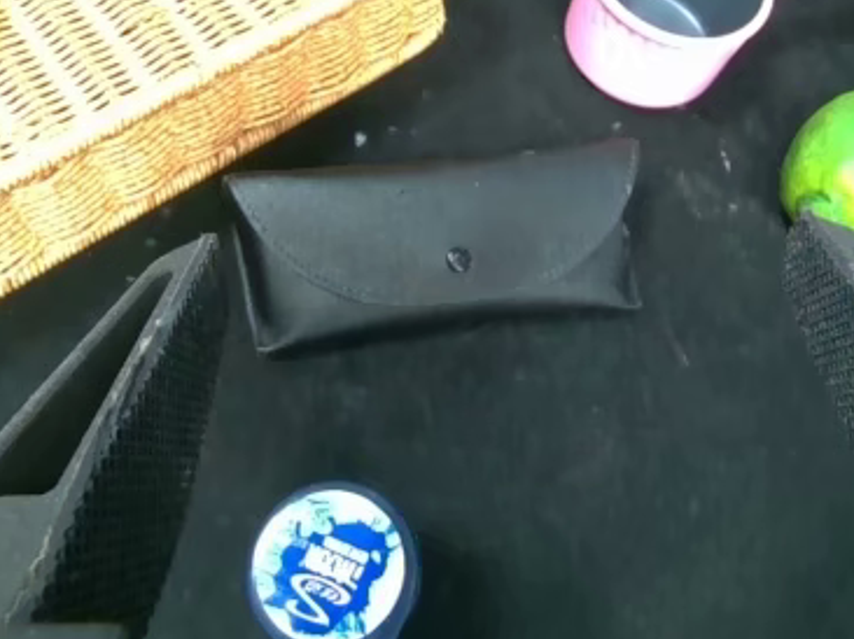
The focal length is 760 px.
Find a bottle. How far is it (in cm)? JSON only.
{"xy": [334, 574], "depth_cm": 20.4}
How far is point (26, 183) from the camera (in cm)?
25.8
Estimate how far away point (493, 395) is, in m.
0.309
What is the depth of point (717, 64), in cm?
34.8
